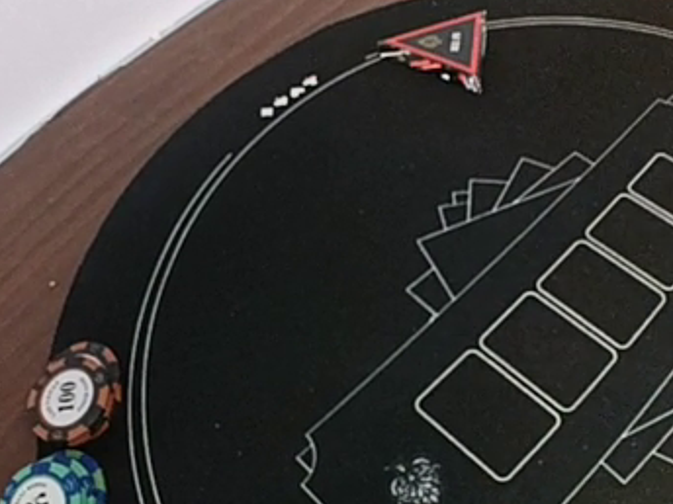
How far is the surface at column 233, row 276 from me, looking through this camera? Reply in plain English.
From the lens, the surface at column 233, row 276 is about 11 inches away.
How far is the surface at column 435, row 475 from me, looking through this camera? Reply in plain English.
From the lens, the surface at column 435, row 475 is about 9 inches away.
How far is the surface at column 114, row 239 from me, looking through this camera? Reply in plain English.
From the lens, the surface at column 114, row 239 is about 13 inches away.
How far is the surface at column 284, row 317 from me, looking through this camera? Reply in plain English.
From the lens, the surface at column 284, row 317 is about 11 inches away.
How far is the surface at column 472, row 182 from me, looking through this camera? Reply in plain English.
From the lens, the surface at column 472, row 182 is about 12 inches away.
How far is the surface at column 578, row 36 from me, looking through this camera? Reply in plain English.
From the lens, the surface at column 578, row 36 is about 14 inches away.
